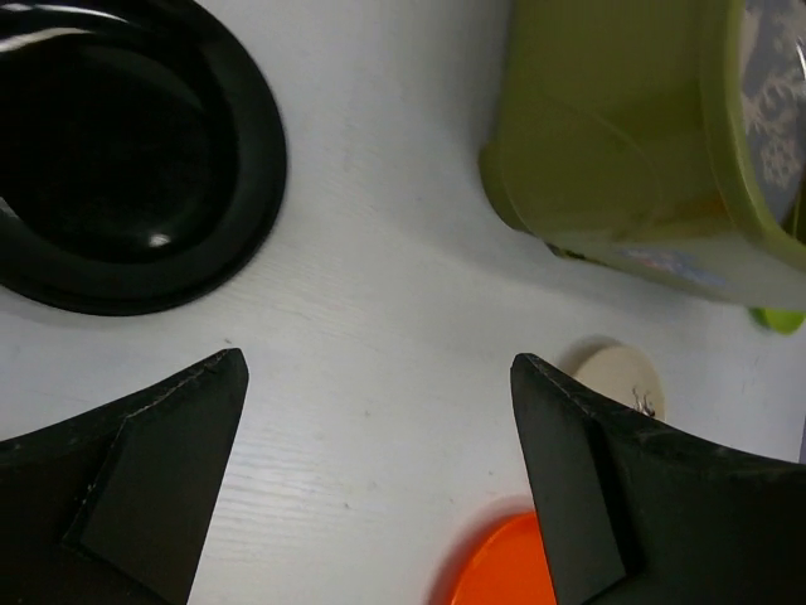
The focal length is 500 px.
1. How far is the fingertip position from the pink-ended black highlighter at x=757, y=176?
I'd need a view that shows the pink-ended black highlighter, and this one doesn't.
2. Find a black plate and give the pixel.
x=120, y=153
